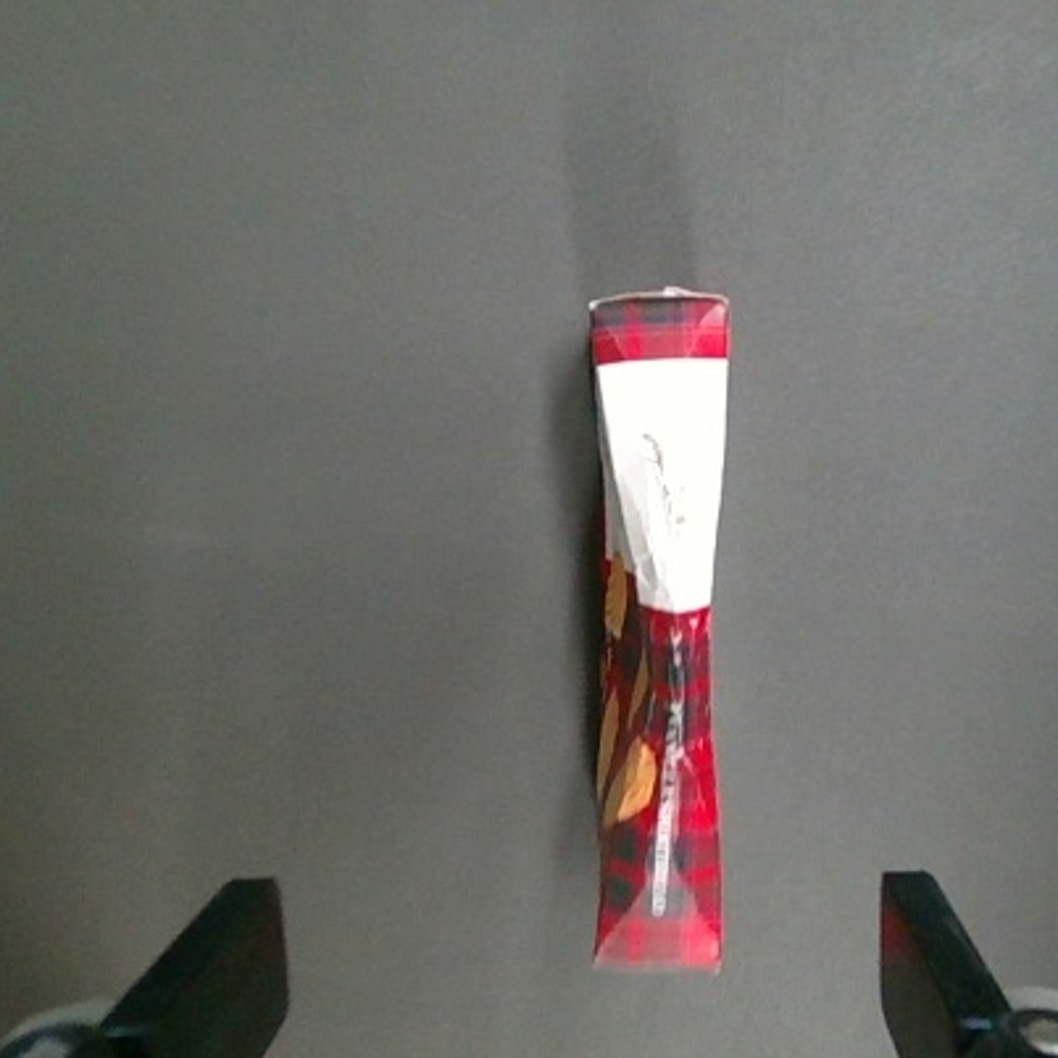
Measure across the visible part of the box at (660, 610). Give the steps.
Real span ≈ 20.9 cm
Edges: (660, 293), (660, 967)
Apparent span = 967 − 293 = 674 px
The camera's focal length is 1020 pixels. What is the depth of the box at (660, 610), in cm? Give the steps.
Distance from the camera = focal length × real span ÷ apparent span = 1020 × 20.9 ÷ 674 = 31.6 cm
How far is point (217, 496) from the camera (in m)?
0.40
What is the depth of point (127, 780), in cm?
42.3
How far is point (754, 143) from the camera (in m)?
0.38
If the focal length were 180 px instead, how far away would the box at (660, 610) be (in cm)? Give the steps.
Distance from the camera = focal length × real span ÷ apparent span = 180 × 20.9 ÷ 674 = 5.6 cm
